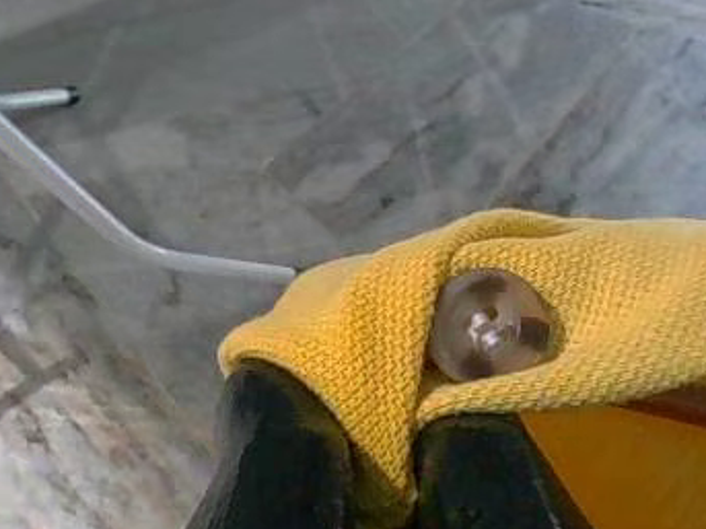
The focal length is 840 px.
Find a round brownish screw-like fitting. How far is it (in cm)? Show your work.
Location: (492, 326)
Endpoints: (431, 325), (556, 325)
Apparent span = 556 - 431 = 125 px
Physical span: about 1.2 cm
Depth = focal length * physical span / apparent span = 840 * 1.2 / 125 = 8.1 cm
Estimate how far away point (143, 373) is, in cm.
97.0
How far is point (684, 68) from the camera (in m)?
1.428
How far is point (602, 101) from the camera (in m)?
1.353
